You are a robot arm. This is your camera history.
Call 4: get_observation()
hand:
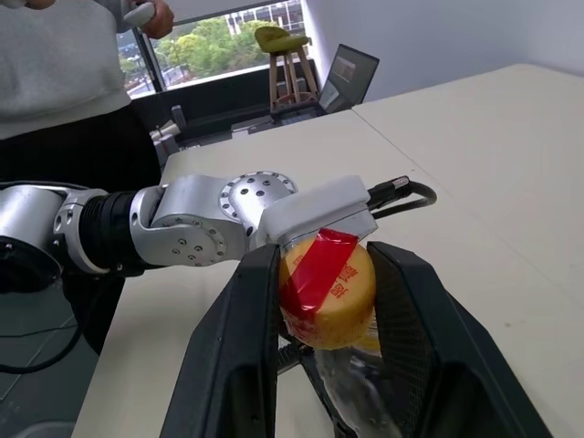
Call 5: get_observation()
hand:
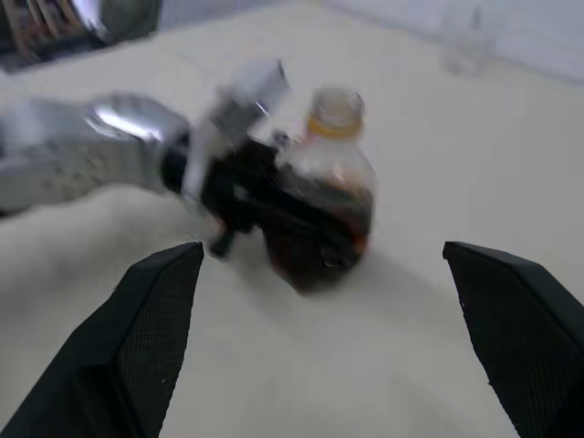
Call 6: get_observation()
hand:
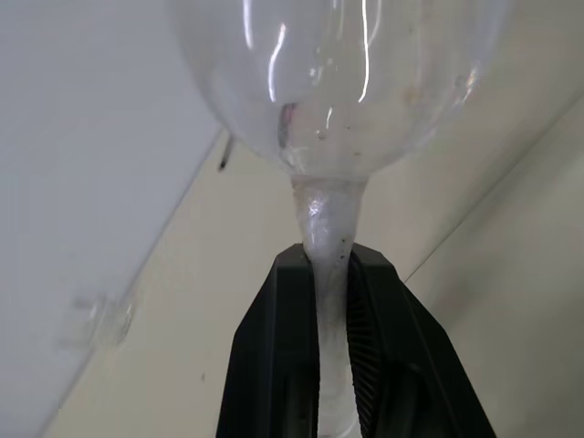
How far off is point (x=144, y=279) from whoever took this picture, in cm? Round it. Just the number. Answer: 50
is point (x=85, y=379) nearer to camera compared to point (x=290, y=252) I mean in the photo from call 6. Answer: No
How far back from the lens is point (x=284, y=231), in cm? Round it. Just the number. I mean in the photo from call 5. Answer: 24
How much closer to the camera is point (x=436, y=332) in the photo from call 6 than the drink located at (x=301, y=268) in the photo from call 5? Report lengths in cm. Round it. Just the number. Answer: 20
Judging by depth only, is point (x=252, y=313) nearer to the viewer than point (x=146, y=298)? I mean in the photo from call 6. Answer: Yes
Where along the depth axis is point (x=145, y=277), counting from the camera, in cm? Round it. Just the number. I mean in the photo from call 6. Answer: 50
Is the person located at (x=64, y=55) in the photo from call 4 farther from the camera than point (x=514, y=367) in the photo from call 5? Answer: Yes
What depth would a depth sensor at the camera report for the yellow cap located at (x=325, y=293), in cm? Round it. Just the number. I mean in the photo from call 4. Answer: 8
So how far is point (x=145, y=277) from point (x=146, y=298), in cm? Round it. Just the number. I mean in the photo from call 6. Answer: 5
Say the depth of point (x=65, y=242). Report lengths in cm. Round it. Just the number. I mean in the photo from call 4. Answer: 26
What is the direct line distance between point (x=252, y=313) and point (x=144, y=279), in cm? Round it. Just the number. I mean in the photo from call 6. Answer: 48
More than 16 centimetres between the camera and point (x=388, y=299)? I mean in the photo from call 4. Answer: No
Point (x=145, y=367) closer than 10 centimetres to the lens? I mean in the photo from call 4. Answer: No
